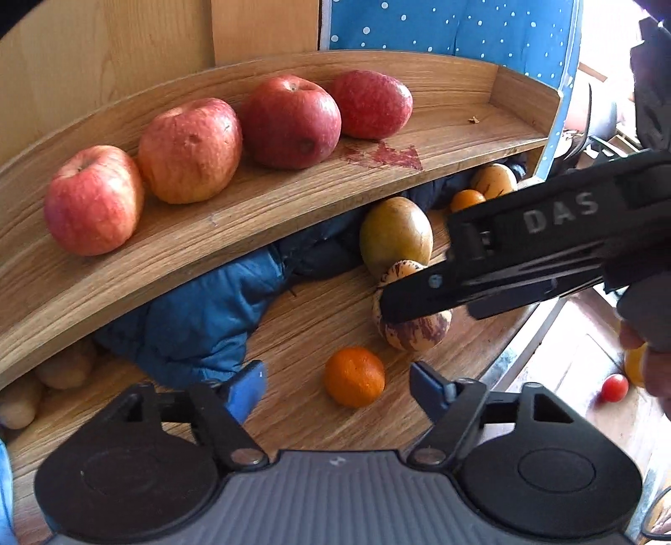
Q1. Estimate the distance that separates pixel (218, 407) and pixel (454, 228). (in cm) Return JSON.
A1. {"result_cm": 8.7}

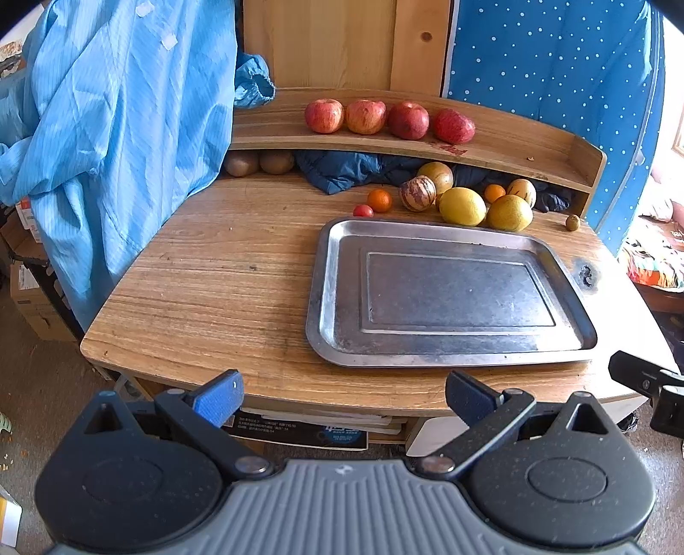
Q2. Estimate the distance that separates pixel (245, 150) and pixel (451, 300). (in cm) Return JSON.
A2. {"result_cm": 38.9}

